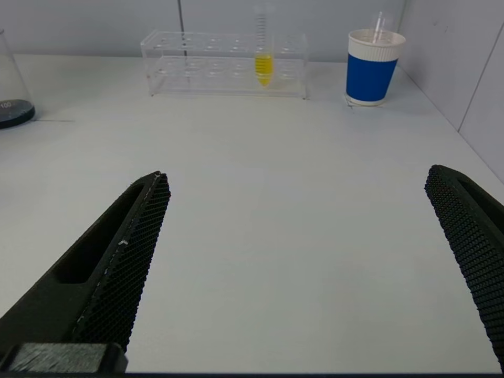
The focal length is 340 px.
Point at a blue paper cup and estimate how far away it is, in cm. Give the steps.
Position in the image: (372, 56)
Edges: (373, 105), (377, 43)
Apparent size = sqrt((377 - 373)**2 + (105 - 43)**2) = 62 px
True size ~ 8.9 cm
Distance from the camera = focal length * true size / apparent size = 340 * 8.9 / 62 = 48.8 cm
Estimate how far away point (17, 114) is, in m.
0.425
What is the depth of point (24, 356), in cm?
6.1
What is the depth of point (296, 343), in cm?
21.7
